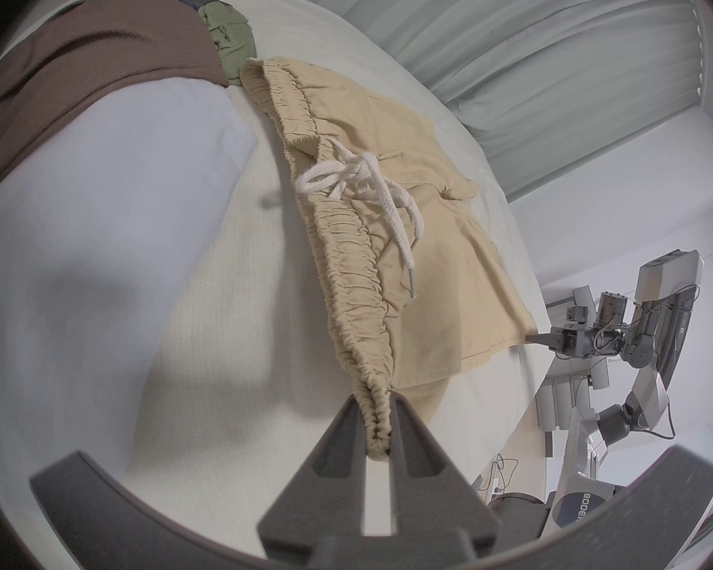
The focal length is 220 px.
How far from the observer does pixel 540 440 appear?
1.515 meters

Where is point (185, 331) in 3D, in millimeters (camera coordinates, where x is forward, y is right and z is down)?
(89, -84, 23)

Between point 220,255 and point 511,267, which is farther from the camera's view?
point 511,267

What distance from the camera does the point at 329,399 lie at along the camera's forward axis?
0.396 ft

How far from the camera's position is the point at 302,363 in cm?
11.9

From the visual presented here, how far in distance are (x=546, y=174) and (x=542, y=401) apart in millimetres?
2258

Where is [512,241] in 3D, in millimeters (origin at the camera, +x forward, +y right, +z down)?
(645, 548, -154)

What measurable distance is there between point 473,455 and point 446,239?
25.8 cm

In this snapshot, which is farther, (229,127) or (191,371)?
(229,127)

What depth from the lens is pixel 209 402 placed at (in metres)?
0.084

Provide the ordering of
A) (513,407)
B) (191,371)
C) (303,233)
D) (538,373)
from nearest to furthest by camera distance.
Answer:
1. (191,371)
2. (303,233)
3. (513,407)
4. (538,373)

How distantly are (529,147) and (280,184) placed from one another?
1978mm

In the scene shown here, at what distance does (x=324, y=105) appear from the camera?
0.155 metres

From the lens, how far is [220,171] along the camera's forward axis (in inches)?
4.39

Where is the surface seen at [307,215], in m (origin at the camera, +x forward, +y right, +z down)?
(0.126, -0.030, -0.042)

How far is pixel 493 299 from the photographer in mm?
295

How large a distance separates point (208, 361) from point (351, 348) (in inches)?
2.76

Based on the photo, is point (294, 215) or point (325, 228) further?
point (294, 215)

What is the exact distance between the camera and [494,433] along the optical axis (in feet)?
0.743

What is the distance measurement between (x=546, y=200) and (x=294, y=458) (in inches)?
94.41

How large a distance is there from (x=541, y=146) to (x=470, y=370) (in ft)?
6.441

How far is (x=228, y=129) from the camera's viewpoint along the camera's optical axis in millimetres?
116

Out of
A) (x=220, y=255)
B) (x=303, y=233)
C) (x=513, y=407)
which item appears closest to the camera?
(x=220, y=255)
